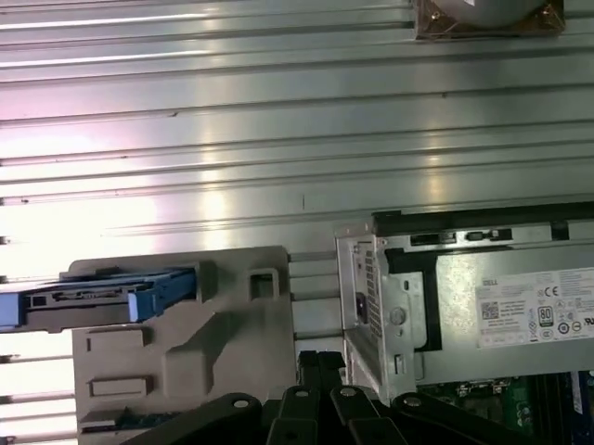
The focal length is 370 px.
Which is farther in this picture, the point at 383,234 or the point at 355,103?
the point at 355,103

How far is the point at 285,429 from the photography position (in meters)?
0.09

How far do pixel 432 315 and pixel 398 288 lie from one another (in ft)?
0.09

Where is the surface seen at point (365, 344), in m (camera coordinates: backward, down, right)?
(-0.306, 0.098, 0.059)

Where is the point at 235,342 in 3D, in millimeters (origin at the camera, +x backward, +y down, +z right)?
(-366, 115, -59)

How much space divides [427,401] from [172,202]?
324 mm

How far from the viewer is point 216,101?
38.3 centimetres

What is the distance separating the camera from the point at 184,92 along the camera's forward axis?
1.256 feet

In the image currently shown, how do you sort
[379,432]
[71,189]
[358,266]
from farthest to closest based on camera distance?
1. [71,189]
2. [358,266]
3. [379,432]

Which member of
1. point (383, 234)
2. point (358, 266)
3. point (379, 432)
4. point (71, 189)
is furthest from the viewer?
point (71, 189)

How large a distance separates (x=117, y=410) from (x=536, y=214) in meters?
0.39

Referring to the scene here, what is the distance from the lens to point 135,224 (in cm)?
37.6

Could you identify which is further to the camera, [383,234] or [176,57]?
[176,57]

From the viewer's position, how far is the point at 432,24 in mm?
380

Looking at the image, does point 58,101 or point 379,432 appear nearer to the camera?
point 379,432

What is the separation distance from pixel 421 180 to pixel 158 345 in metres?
0.32

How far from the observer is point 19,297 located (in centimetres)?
21.5

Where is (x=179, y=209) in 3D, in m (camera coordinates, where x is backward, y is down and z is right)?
(-0.377, -0.017, -0.118)

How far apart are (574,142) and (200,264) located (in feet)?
1.34

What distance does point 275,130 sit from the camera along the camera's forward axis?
1.255 feet

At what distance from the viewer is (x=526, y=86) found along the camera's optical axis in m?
0.39

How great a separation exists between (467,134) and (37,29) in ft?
1.53

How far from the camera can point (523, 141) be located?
388 mm
